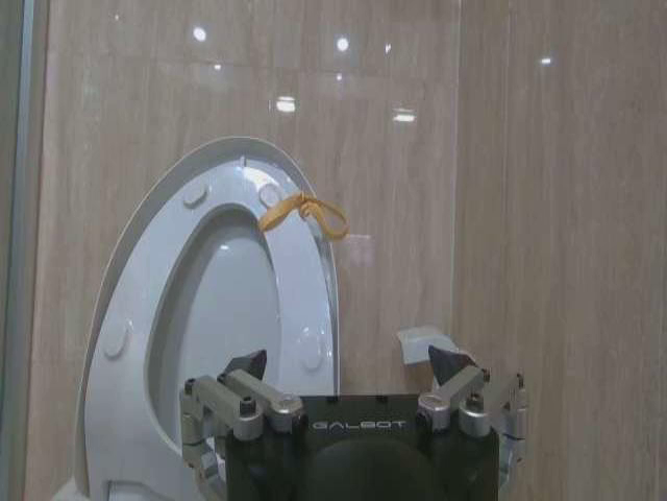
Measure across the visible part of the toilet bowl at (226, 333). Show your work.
Physical size ≈ 37.8 cm
Endpoints: (96, 306), (336, 356)
Size in pixels = √((336 - 96)² + (356 - 306)²) = 245 px
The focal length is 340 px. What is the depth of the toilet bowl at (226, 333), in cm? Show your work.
Distance from the camera = focal length × physical size / size in pixels = 340 × 37.8 / 245 = 52.5 cm
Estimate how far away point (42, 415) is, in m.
0.665
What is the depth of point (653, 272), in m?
0.251
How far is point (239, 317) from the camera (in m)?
0.572
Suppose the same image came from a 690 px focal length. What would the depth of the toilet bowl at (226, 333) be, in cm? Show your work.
Distance from the camera = focal length × physical size / size in pixels = 690 × 37.8 / 245 = 106.5 cm
